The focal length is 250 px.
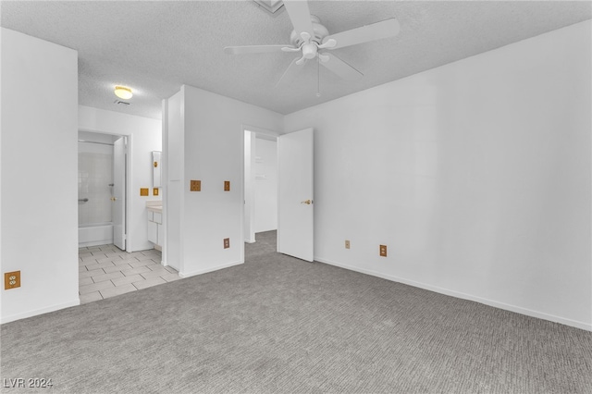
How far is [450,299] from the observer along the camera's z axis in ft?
8.02

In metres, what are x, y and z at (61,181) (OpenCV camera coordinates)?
(-2.08, -0.14, 2.21)

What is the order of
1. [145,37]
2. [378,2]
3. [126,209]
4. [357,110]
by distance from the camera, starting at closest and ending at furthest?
[378,2], [145,37], [357,110], [126,209]

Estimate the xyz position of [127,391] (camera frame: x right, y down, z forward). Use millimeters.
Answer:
(-887, 1023, 1310)

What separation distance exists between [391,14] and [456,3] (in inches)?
16.3

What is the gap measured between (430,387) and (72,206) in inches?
121

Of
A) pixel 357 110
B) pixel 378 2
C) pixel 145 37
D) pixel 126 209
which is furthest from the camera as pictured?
pixel 126 209

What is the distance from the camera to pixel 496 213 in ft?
7.48

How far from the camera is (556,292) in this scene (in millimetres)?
2016

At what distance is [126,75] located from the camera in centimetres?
275

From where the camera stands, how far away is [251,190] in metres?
5.40

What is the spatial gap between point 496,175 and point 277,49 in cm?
219

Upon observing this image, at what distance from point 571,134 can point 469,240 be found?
1130 millimetres

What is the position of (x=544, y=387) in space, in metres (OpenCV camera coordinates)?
(1.35, 1.03, 1.35)

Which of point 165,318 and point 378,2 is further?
point 165,318

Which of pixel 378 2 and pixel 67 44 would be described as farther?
pixel 67 44

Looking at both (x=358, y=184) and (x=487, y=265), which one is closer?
(x=487, y=265)

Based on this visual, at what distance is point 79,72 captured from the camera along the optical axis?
2689 mm

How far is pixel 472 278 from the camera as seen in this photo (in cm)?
241

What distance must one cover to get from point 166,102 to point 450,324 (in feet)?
13.6

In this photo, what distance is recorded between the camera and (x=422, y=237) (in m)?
2.72

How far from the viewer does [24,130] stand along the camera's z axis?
6.72ft

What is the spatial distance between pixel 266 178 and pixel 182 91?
3.55 m
